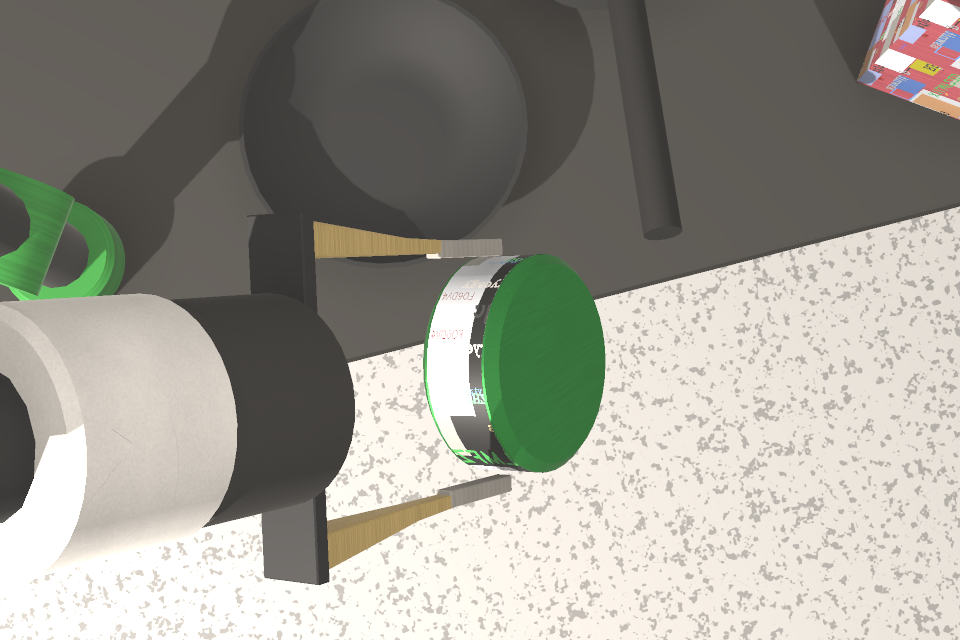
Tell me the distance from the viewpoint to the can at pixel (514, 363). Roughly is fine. 21 inches.
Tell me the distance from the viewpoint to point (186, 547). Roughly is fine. 64 inches.
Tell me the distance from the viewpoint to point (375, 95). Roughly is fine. 36 inches.
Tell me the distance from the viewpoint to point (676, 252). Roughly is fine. 36 inches.
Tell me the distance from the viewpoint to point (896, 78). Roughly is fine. 35 inches.
